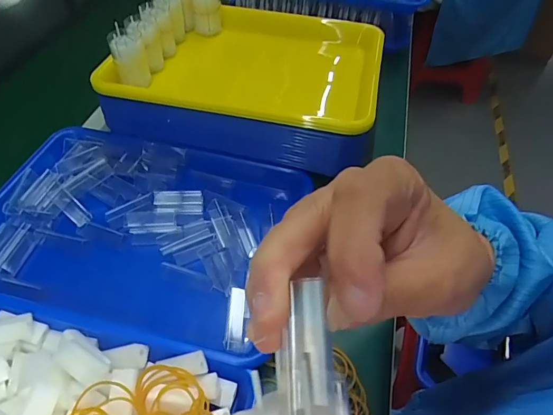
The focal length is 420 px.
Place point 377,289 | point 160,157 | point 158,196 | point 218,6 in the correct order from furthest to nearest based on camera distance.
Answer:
1. point 218,6
2. point 160,157
3. point 158,196
4. point 377,289

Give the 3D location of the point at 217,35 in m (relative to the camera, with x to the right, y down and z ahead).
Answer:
(-0.089, -0.258, 0.633)

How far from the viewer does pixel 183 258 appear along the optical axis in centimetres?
42.9

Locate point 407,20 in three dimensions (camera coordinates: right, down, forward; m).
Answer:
(0.234, -0.335, 0.768)

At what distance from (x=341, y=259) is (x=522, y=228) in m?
0.204

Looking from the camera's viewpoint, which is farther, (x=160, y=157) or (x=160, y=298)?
(x=160, y=157)

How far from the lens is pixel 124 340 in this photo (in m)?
0.352

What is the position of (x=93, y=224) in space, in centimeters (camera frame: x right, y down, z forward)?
(-19.7, 1.8, 44.9)

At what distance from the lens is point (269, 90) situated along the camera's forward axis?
77.7cm

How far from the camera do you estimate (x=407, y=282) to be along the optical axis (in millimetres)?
161

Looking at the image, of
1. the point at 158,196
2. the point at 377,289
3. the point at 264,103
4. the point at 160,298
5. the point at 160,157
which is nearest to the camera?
the point at 377,289

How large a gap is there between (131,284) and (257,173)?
202mm

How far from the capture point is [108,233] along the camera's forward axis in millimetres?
443

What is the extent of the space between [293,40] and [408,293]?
0.557 metres

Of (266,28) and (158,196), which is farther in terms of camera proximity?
(266,28)

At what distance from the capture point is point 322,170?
50.3 cm

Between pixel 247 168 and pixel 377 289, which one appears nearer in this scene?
pixel 377 289

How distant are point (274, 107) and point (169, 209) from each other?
16.91 inches

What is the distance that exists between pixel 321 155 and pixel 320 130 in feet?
0.125

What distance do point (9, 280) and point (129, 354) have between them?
0.507 feet

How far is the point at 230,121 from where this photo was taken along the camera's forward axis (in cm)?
47.7

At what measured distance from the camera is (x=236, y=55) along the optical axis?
0.676 m

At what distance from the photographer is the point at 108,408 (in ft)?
0.966
